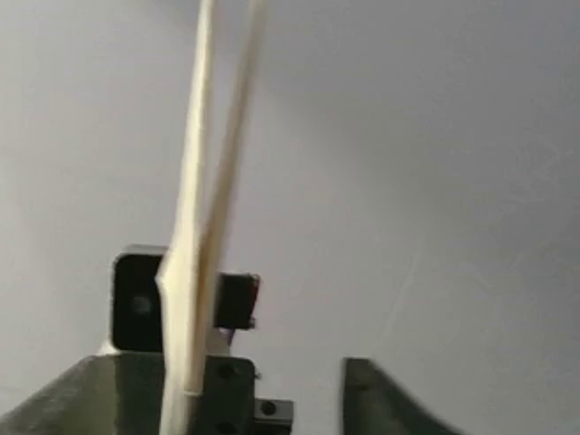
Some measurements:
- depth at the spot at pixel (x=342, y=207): 26.4 inches
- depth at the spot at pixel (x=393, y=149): 26.4 inches
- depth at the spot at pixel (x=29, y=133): 27.2 inches
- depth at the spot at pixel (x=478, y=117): 26.3 inches
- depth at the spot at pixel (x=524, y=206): 26.1 inches
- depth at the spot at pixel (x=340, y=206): 26.4 inches
